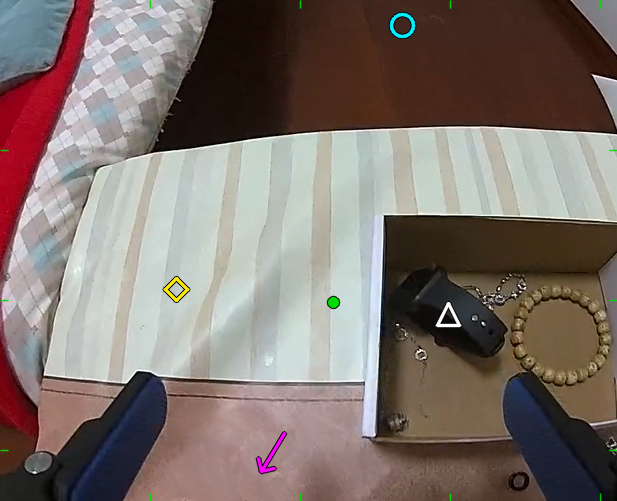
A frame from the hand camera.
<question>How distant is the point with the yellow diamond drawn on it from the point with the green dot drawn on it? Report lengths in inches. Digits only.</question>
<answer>4.7</answer>
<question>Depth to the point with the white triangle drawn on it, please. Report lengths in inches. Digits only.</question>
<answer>8.4</answer>
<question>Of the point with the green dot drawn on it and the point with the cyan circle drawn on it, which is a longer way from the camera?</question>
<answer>point with the cyan circle drawn on it</answer>
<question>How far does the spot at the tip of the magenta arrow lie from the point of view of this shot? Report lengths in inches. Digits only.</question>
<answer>9.3</answer>
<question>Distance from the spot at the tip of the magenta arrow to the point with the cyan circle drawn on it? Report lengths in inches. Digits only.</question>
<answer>50.1</answer>
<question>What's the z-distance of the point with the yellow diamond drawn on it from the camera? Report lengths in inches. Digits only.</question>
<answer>12.0</answer>
